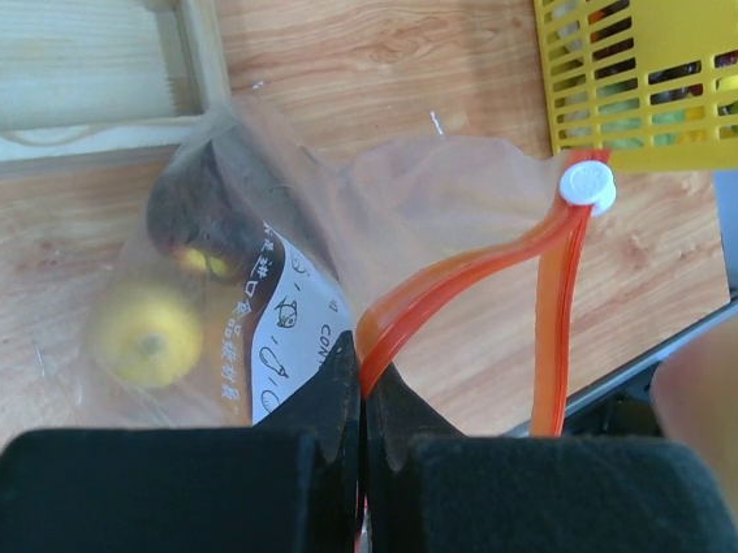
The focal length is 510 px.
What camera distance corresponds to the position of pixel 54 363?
1.052ft

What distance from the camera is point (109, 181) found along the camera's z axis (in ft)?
1.086

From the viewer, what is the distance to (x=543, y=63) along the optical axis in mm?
479

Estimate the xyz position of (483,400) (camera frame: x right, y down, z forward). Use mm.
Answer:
(108, 116, 477)

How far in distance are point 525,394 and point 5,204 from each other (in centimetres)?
45.1

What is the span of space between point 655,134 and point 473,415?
28.0cm

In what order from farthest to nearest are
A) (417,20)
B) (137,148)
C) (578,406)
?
(578,406)
(417,20)
(137,148)

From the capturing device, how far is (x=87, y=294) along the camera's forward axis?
328 millimetres

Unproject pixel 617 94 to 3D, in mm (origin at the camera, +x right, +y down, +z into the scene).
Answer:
(200, -146, 409)

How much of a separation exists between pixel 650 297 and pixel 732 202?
0.192 m

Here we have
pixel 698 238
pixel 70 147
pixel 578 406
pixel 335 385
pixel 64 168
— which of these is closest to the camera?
pixel 335 385

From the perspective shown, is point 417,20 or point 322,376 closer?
point 322,376

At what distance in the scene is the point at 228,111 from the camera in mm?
310

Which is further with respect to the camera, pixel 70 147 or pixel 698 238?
pixel 698 238

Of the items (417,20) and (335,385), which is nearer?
(335,385)

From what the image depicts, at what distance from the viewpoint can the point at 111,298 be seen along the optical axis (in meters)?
0.325

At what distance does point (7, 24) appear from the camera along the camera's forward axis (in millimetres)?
300

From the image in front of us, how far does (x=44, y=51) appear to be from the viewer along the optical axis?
308 millimetres

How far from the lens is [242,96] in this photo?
0.365 m

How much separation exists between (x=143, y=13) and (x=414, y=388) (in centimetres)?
34.7

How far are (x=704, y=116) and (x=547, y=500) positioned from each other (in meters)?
0.406

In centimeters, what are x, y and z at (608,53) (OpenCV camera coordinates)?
(19.5, -18.1, 41.4)

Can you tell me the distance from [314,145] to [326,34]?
8.6cm
